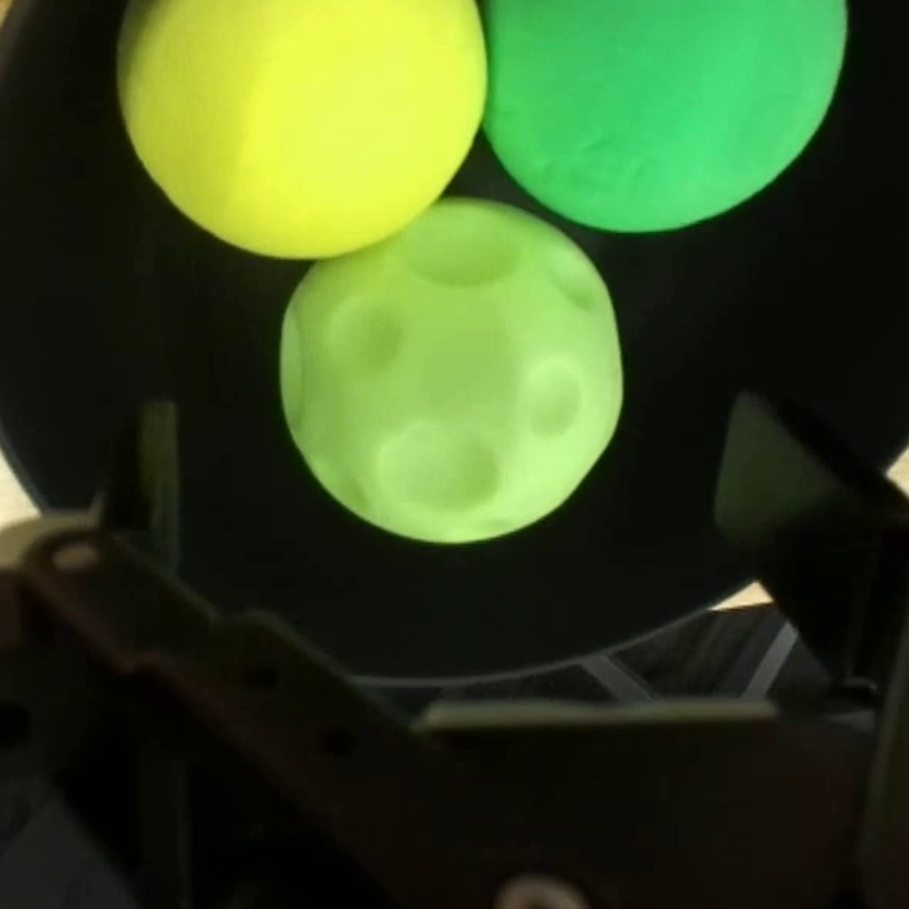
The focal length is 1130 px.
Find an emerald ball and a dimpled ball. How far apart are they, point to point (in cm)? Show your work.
Emerald ball: pixel (667, 47), depth ≈ 17.2 cm
Dimpled ball: pixel (452, 379), depth ≈ 19.0 cm
Difference across the image ≈ 5.8 cm
Depth difference = 19.0 - 17.2 = 1.8 cm
Straight-line distance = √(difference across the image² + depth difference²) = √(5.8² + 1.8²) = 6.1 cm
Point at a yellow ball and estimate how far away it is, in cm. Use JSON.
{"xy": [305, 68], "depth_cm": 16.7}
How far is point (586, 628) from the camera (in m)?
0.225
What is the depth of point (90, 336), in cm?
20.9
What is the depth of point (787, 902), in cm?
7.6
